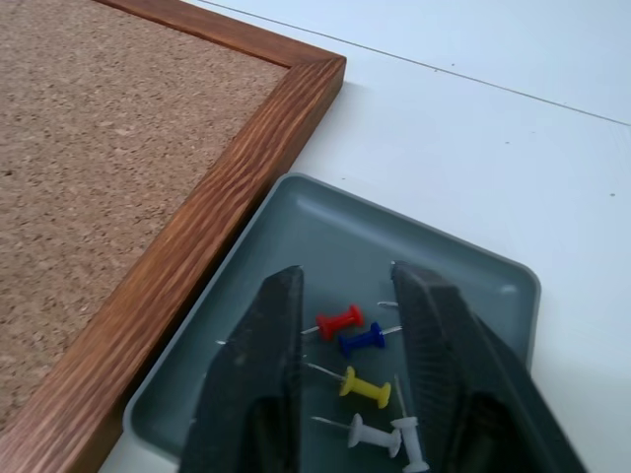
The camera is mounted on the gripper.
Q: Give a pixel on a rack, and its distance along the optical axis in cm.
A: I don't see a rack.
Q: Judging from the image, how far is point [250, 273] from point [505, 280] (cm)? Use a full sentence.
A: Measured in 3D, the distance from point [250, 273] to point [505, 280] is 8.7 centimeters.
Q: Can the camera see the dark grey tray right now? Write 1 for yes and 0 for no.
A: 1
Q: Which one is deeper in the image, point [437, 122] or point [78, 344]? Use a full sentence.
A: Of the two, point [78, 344] and point [437, 122], the farther is point [437, 122].
